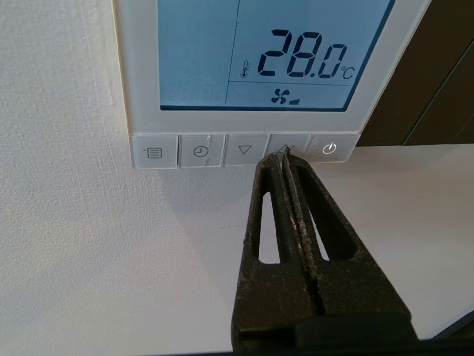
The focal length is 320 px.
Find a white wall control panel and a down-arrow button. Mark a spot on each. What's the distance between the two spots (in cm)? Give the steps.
White wall control panel: at (140, 74), depth ≈ 8.9 cm
Down-arrow button: at (245, 150), depth ≈ 11.3 cm
Offset across the image ≈ 3.6 cm
Depth offset = 11.3 - 8.9 = 2.4 cm
Straight-line distance = √(offset across the image² + depth offset²) = √(3.6² + 2.4²) = 4.3 cm
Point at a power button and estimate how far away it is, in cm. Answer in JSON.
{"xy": [330, 149], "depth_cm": 11.9}
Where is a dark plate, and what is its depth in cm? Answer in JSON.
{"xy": [435, 74], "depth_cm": 11.5}
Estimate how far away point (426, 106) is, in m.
0.125
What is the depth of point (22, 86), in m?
0.101
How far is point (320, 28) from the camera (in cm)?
9.0
